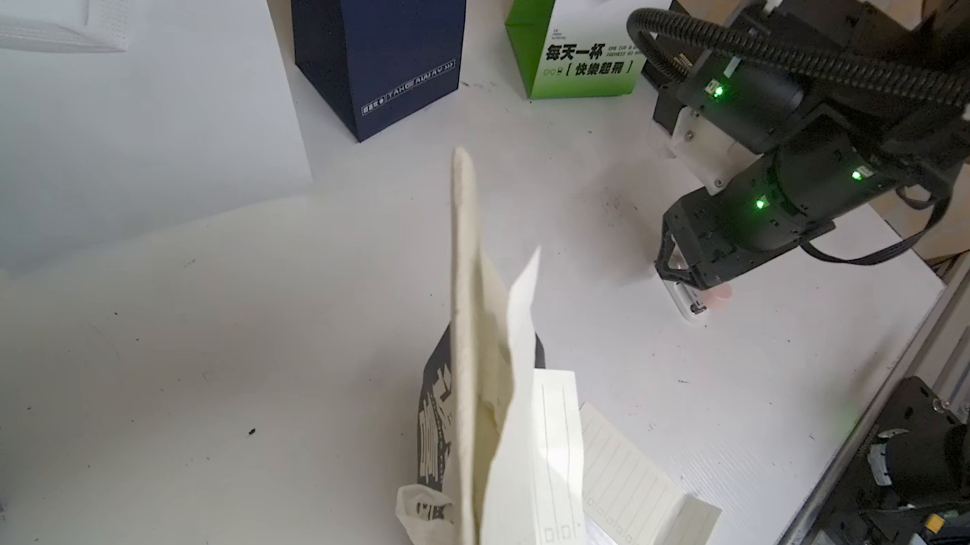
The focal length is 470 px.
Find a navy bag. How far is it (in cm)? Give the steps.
Location: (376, 38)
Edge pixels: (294, 30), (463, 30)
Span in pixels = 463 − 294 = 169 px
Real span ≈ 14.0 cm
Distance = focal length × real span ÷ span in pixels = 470 × 14.0 ÷ 169 = 38.9 cm
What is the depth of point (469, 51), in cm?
48.7
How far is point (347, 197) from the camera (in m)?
0.407
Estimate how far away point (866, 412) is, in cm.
45.5
